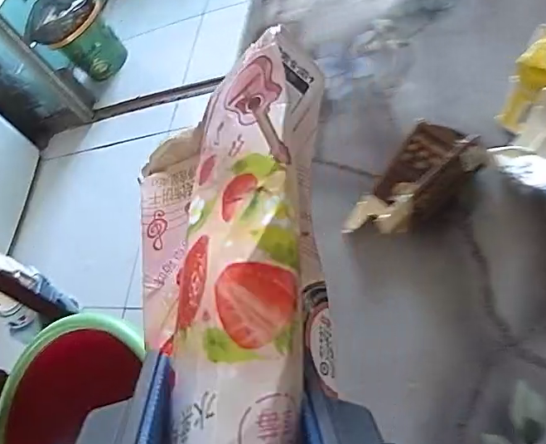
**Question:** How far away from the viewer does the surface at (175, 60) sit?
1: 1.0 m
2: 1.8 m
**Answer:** 2: 1.8 m

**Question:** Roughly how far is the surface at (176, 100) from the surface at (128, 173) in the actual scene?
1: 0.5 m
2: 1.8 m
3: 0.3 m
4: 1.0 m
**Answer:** 3: 0.3 m

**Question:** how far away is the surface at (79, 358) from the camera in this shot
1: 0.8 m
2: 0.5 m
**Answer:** 2: 0.5 m

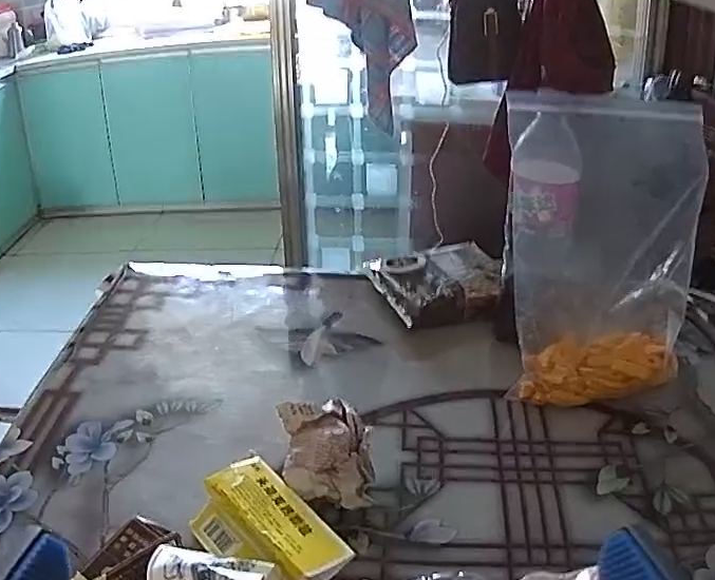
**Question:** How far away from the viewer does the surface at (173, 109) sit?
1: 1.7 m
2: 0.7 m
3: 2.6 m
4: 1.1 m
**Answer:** 3: 2.6 m

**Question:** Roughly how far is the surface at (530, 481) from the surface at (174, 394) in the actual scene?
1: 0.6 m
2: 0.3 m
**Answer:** 2: 0.3 m

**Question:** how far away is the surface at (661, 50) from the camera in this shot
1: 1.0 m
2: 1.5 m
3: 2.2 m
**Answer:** 1: 1.0 m

